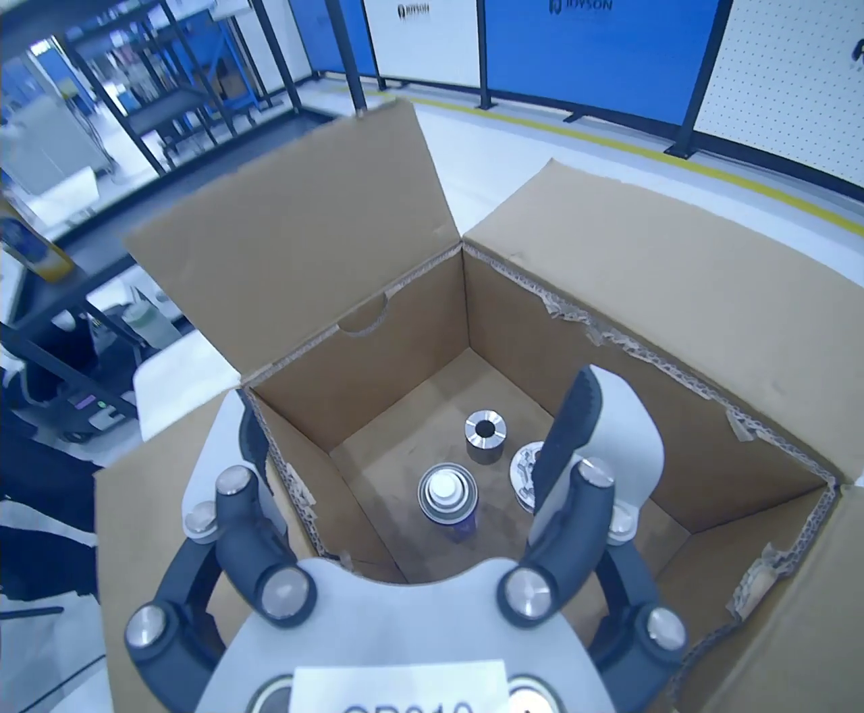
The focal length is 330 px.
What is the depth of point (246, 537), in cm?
6.8
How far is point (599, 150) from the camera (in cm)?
178.9
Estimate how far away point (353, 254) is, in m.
0.264
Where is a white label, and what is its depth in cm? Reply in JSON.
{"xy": [475, 687], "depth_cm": 4.8}
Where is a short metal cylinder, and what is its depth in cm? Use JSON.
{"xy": [484, 427], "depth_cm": 30.8}
